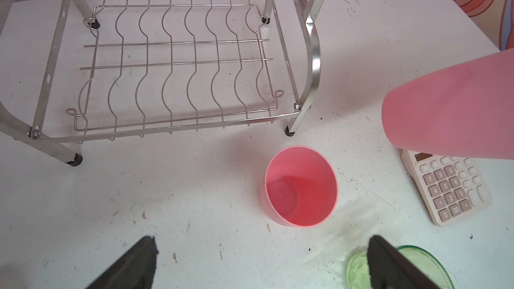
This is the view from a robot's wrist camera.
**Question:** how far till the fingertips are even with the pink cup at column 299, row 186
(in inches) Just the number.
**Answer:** 7.4

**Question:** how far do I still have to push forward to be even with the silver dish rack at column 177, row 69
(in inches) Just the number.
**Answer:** 12.8

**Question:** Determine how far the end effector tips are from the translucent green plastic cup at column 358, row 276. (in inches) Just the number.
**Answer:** 9.6

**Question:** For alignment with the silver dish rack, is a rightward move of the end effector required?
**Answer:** No.

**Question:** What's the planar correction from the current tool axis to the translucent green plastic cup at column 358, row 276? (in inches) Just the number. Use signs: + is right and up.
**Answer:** [4.6, -7.4]

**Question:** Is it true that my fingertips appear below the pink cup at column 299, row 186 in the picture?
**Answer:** Yes.

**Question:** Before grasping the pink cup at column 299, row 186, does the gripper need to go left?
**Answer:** No.

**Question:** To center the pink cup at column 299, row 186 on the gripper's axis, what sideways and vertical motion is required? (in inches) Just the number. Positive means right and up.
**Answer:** [2.2, -5.3]

